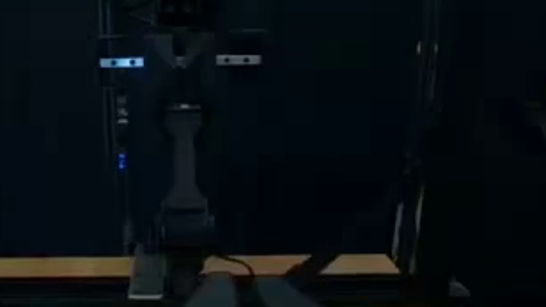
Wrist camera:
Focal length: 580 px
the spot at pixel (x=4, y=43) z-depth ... 128.4 cm.
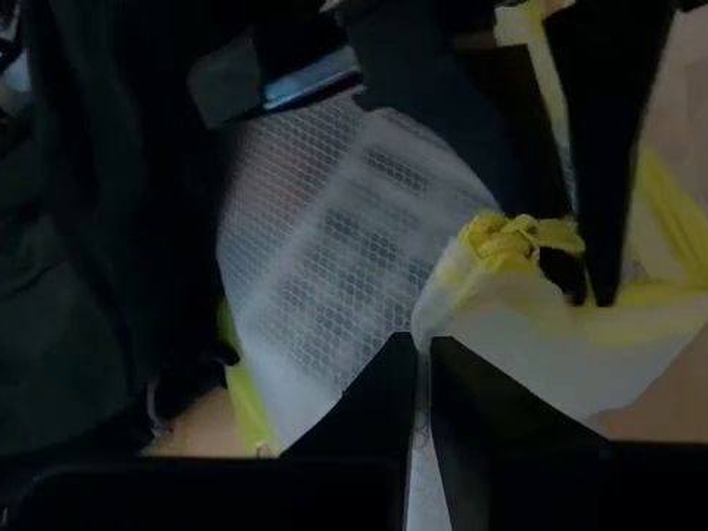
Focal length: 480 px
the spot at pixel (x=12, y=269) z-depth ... 41.1 cm.
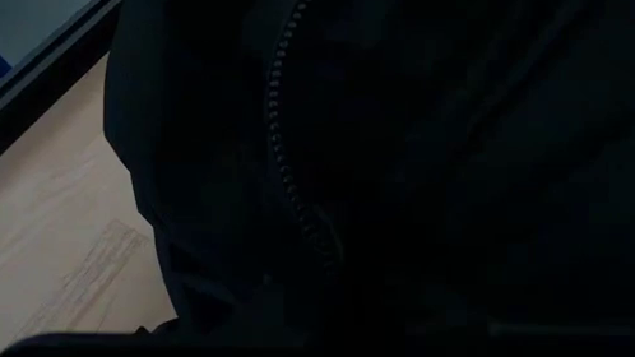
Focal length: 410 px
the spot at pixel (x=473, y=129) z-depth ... 13.0 cm.
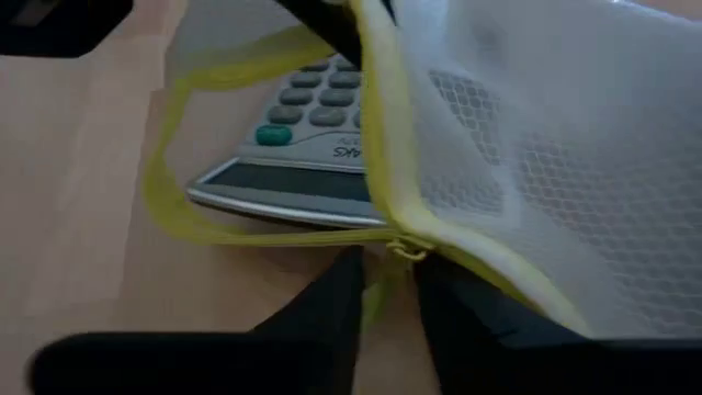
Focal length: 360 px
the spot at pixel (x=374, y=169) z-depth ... 9.1 cm.
